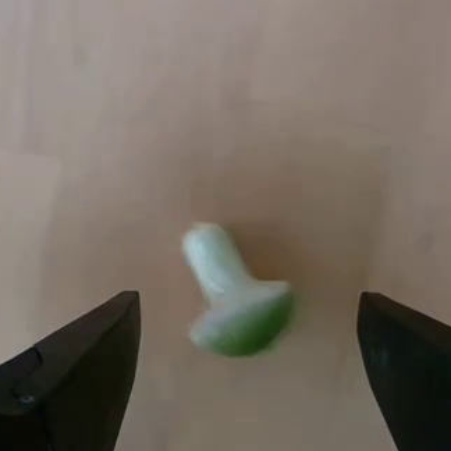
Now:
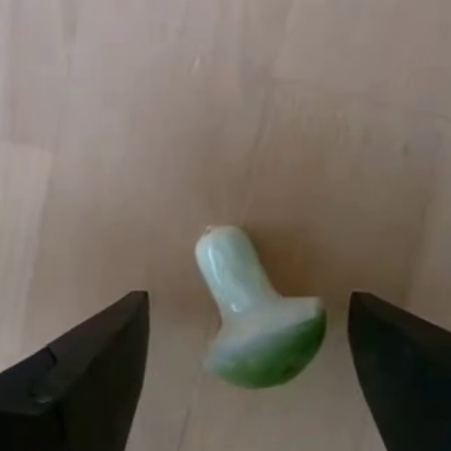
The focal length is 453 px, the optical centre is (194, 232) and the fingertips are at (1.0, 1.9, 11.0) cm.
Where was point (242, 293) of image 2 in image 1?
[223, 278]
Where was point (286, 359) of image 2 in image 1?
[262, 332]
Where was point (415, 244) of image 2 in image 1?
[367, 236]
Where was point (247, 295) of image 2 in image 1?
[227, 280]
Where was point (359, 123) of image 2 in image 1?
[319, 135]
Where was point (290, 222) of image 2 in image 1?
[262, 218]
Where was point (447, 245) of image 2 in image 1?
[394, 238]
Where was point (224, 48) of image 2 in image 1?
[209, 70]
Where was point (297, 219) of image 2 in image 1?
[268, 216]
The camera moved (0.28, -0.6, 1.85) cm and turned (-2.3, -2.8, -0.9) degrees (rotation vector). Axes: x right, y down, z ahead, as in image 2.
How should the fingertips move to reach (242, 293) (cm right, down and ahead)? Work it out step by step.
Match in image 1: (223, 278)
Lens distortion: small
Corrected for the turn = (223, 278) rotated by (2.3, 2.8, 0.9) degrees = (245, 260)
Shift in y = 260 - 293 = -33 px
Pixels from centre = 260 - 232 = 28 px
Depth = (focal length · move down - pixels from centre · move ahead) / shift = (453 · (-0.6) - 28 · 1.85) / (-33) = (-271.8 - 51.8) / (-33) = -323.6 / (-33) = 9.8 cm
Right of the camera = (x - centre x) · depth / focal length = (242 - 194) · 9.8 / 453 = 1.0 cm
Down from the camera = (y - centre y) · depth / focal length = (293 - 232) · 9.8 / 453 = 1.3 cm
From the fingertips = (right, down, depth) - fingertips = (1.0, 1.3, 9.8) - (1.0, 1.9, 11.0) = (0.0, -0.6, -1.2) cm
If I closed now, would that point be between the fingertips? yes
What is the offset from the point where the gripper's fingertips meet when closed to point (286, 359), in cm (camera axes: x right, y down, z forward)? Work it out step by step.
Match in image 1: (262, 332)
Lens distortion: small
Corrected for the turn = (262, 332) rotated by (2.3, 2.8, 0.9) degrees = (283, 315)
Shift in y = 315 - 359 = -44 px
Pixels from centre = 315 - 232 = 83 px
Depth = (focal length · move down - pixels from centre · move ahead) / shift = (453 · (-0.6) - 83 · 1.85) / (-44) = (-271.8 - 153.55) / (-44) = -425.35 / (-44) = 9.7 cm
Right of the camera = (x - centre x) · depth / focal length = (286 - 194) · 9.7 / 453 = 2.0 cm
Down from the camera = (y - centre y) · depth / focal length = (359 - 232) · 9.7 / 453 = 2.7 cm
From the fingertips = (right, down, depth) - fingertips = (2.0, 2.7, 9.7) - (1.0, 1.9, 11.0) = (1.0, 0.8, -1.3) cm
If I closed now, would that point be between the fingertips? yes
